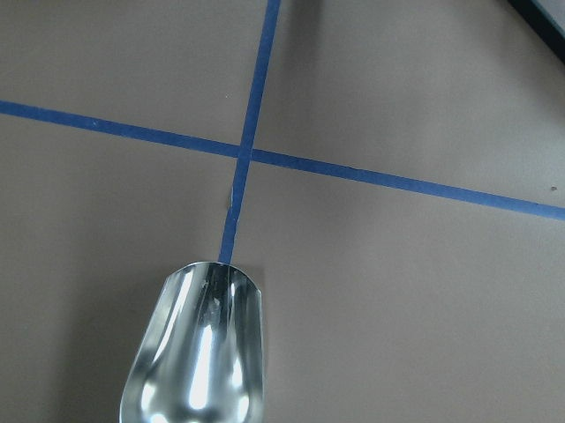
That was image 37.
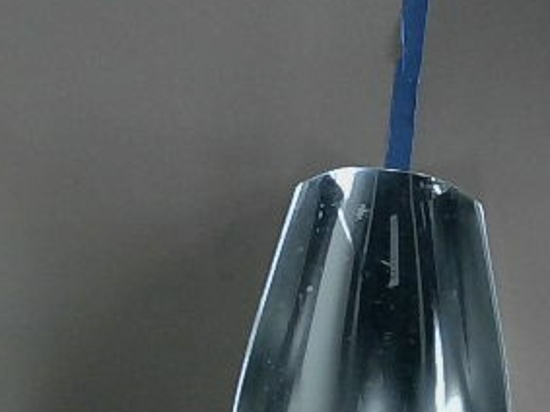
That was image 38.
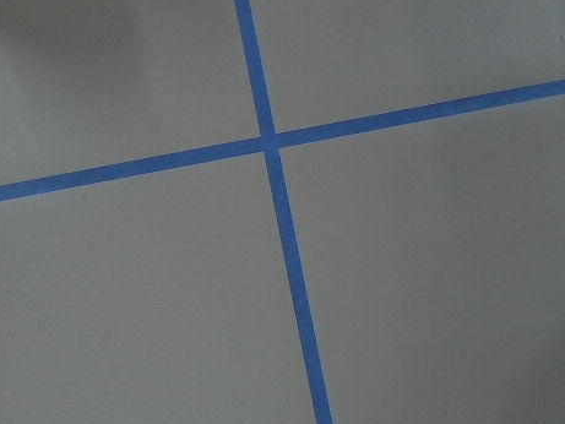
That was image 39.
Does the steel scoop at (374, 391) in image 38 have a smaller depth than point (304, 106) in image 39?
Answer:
yes
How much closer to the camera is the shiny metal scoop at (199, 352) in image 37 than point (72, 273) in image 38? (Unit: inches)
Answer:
2.6
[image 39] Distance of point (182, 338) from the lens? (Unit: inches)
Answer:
14.2
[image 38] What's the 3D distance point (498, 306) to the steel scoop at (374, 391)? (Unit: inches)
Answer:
2.6
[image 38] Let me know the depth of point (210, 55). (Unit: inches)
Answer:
14.2
